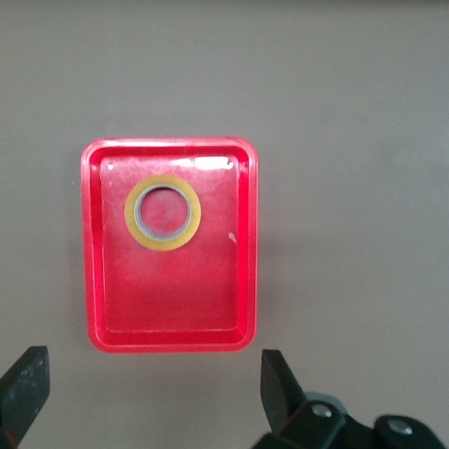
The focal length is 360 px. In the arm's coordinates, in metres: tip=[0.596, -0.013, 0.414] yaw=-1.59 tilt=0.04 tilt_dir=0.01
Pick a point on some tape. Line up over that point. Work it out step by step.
Tape: pixel (159, 242)
Going straight down, the gripper lands at: (172, 247)
Gap right in the picture ≈ -0.020 m
Gap up in the picture ≈ 0.007 m
Picture right, in the arm's axes = (cos(yaw), sin(yaw)) = (cos(-1.59), sin(-1.59)) = (-0.019, -1.000)
Picture up, in the arm's axes = (-sin(yaw), cos(yaw)) = (1.000, -0.019)
Move = gap right * picture right + gap up * picture up = -0.020 * (-0.019, -1.000) + 0.007 * (1.000, -0.019) = (0.007, 0.020) m
Target = tip + move = (0.596, -0.013) + (0.007, 0.020) = (0.603, 0.007) m
Distance to move = sqrt(0.007^2 + 0.020^2) = 0.021 m
Lined up already (within 0.02 m)? 0.021 >= 0.02, so no
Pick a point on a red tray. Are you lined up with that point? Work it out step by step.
Red tray: pixel (170, 208)
Going straight down, the gripper lands at: (172, 247)
Gap right in the picture ≈ -0.003 m
Gap up in the picture ≈ 0.056 m
Picture right, in the arm's axes = (cos(yaw), sin(yaw)) = (cos(-1.59), sin(-1.59)) = (-0.019, -1.000)
Picture up, in the arm's axes = (-sin(yaw), cos(yaw)) = (1.000, -0.019)
Move = gap right * picture right + gap up * picture up = -0.003 * (-0.019, -1.000) + 0.056 * (1.000, -0.019) = (0.056, 0.002) m
Target = tip + move = (0.596, -0.013) + (0.056, 0.002) = (0.652, -0.011) m
Distance to move = sqrt(0.056^2 + 0.002^2) = 0.056 m
Lined up (within 0.02 m)? 0.056 >= 0.02, so no
